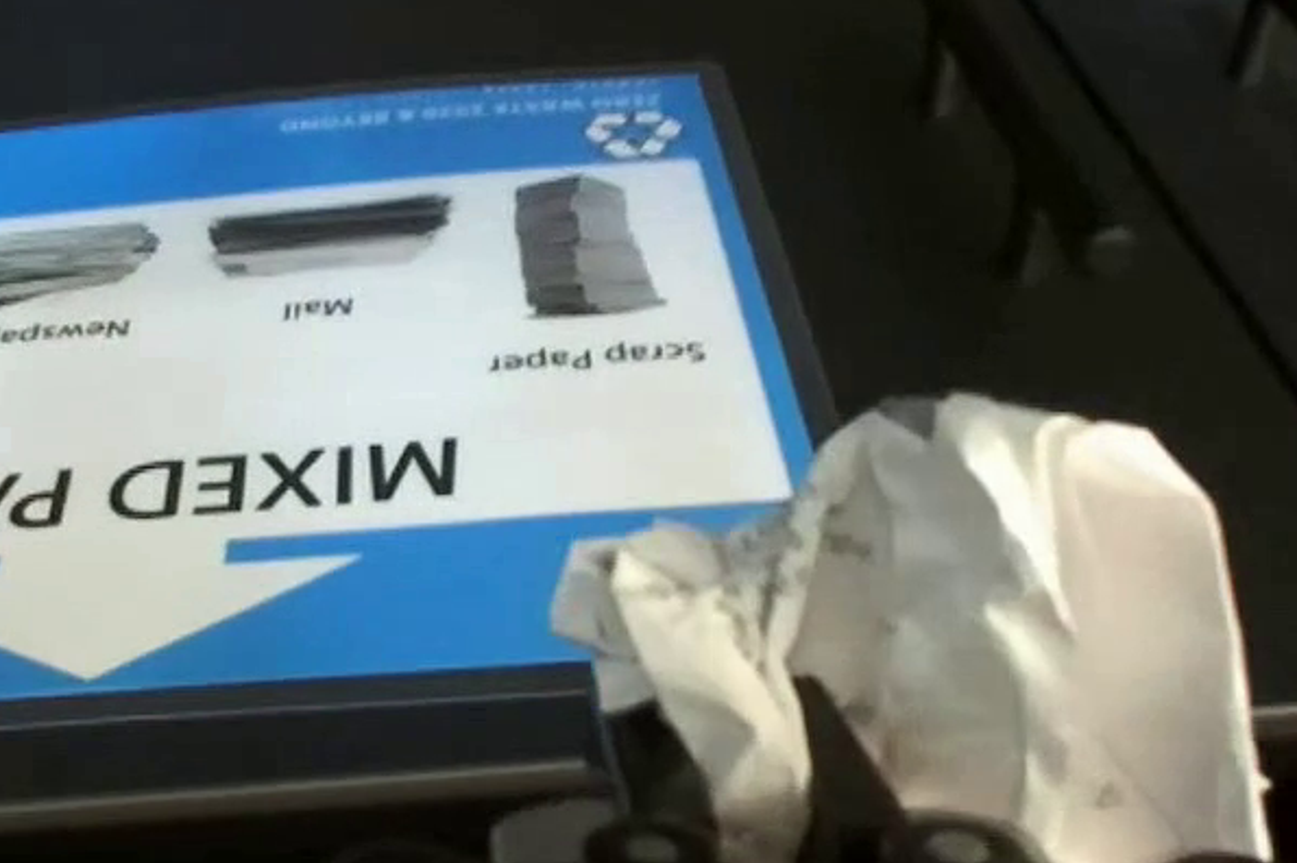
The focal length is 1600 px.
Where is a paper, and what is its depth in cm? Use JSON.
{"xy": [984, 578], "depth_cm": 15.3}
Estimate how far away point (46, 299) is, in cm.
37.9
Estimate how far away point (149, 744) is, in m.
0.28
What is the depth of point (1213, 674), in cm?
15.5
